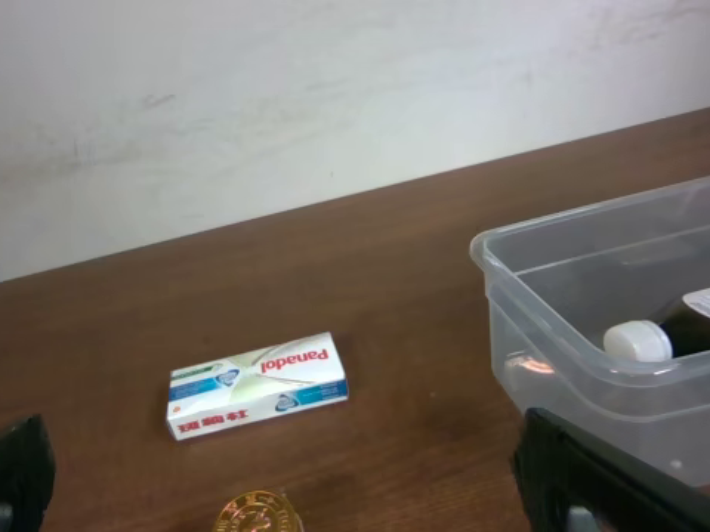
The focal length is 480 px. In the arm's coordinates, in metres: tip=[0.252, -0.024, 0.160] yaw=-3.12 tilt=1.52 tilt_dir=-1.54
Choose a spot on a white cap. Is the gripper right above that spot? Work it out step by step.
White cap: pixel (636, 340)
Going straight down, the gripper lands: below the picture
Gap right in the picture ~ 0.183 m
Gap up in the picture ~ 0.158 m
Picture right, in the arm's axes = (cos(yaw), sin(yaw)) = (cos(-3.12), sin(-3.12)) = (-1.000, -0.022)
Picture up, in the arm's axes = (-sin(yaw), cos(yaw)) = (0.022, -1.000)
Move = gap right * picture right + gap up * picture up = 0.183 * (-1.000, -0.022) + 0.158 * (0.022, -1.000) = (-0.180, -0.162) m
New position = tip + move = (0.252, -0.024) + (-0.180, -0.162) = (0.072, -0.186) m
Length of the move = sqrt((-0.180)**2 + (-0.162)**2) = 0.242 m
Lined up (within 0.02 m)? 0.242 >= 0.02, so no
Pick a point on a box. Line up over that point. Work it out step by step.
Box: pixel (275, 382)
Going straight down, the gripper lands: below the picture
Gap right in the picture ~ -0.037 m
Gap up in the picture ~ 0.180 m
Picture right, in the arm's axes = (cos(yaw), sin(yaw)) = (cos(-3.12), sin(-3.12)) = (-1.000, -0.022)
Picture up, in the arm's axes = (-sin(yaw), cos(yaw)) = (0.022, -1.000)
Move = gap right * picture right + gap up * picture up = -0.037 * (-1.000, -0.022) + 0.180 * (0.022, -1.000) = (0.041, -0.179) m
New position = tip + move = (0.252, -0.024) + (0.041, -0.179) = (0.293, -0.203) m
Length of the move = sqrt(0.041**2 + (-0.179)**2) = 0.184 m
Lined up before moving (within 0.02 m)? 0.184 >= 0.02, so no
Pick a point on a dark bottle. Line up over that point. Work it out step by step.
Dark bottle: pixel (709, 322)
Going straight down, the gripper lands: below the picture
Gap right in the picture ~ 0.225 m
Gap up in the picture ~ 0.160 m
Picture right, in the arm's axes = (cos(yaw), sin(yaw)) = (cos(-3.12), sin(-3.12)) = (-1.000, -0.022)
Picture up, in the arm's axes = (-sin(yaw), cos(yaw)) = (0.022, -1.000)
Move = gap right * picture right + gap up * picture up = 0.225 * (-1.000, -0.022) + 0.160 * (0.022, -1.000) = (-0.221, -0.165) m
New position = tip + move = (0.252, -0.024) + (-0.221, -0.165) = (0.031, -0.189) m
Length of the move = sqrt((-0.221)**2 + (-0.165)**2) = 0.276 m
Lined up before moving (within 0.02 m)? 0.276 >= 0.02, so no
